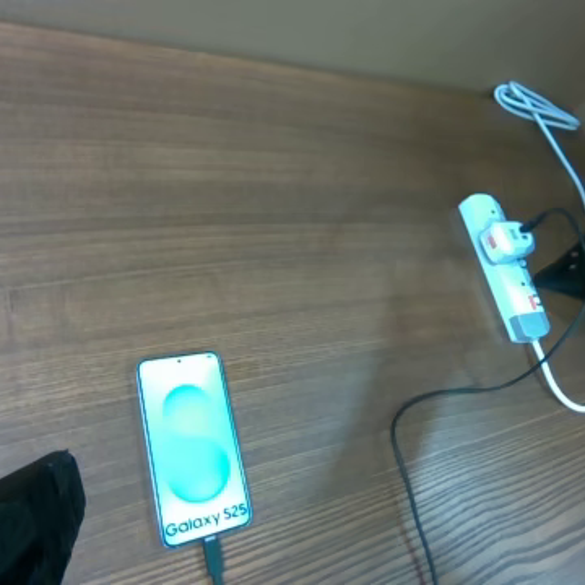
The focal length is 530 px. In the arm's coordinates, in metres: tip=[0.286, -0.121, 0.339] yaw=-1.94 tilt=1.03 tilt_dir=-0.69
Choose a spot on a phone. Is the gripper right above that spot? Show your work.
Phone: pixel (202, 496)
Going straight down, the gripper lands at: (115, 548)
Offset right in the image ~ 0.056 m
Offset up in the image ~ 0.039 m
Image right, in the arm's axes = (cos(yaw), sin(yaw)) = (cos(-1.94), sin(-1.94)) = (-0.361, -0.933)
Image up, in the arm's axes = (-sin(yaw), cos(yaw)) = (0.933, -0.361)
Move = offset right * image right + offset up * image up = 0.056 * (-0.361, -0.933) + 0.039 * (0.933, -0.361) = (0.016, -0.066) m
New position = tip + move = (0.286, -0.121) + (0.016, -0.066) = (0.302, -0.187) m
Distance to move = sqrt(0.016**2 + (-0.066)**2) = 0.068 m
Lined up (within 0.02 m)? 0.068 >= 0.02, so no
